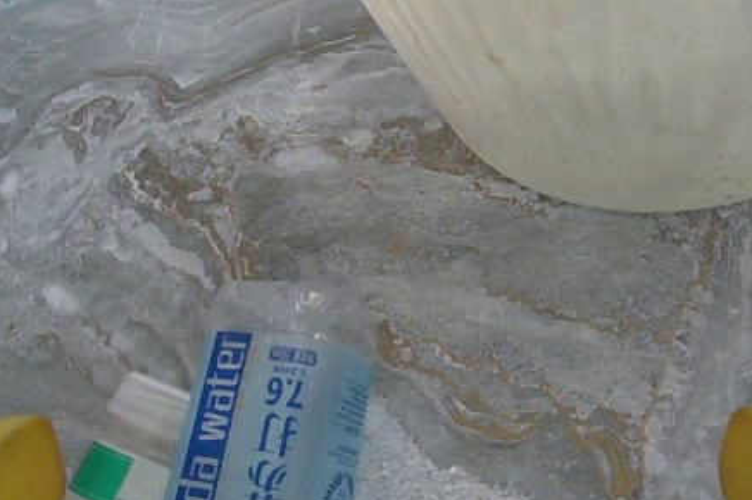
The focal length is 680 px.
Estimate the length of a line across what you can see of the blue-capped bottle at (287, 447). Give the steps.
True size ≈ 6.5 cm
Edges: (179, 442), (360, 451)
Size in pixels = √((360 − 179)² + (451 − 442)²) = 181 px
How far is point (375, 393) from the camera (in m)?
0.272
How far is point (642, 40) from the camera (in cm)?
16.3
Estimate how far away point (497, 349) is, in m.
0.262
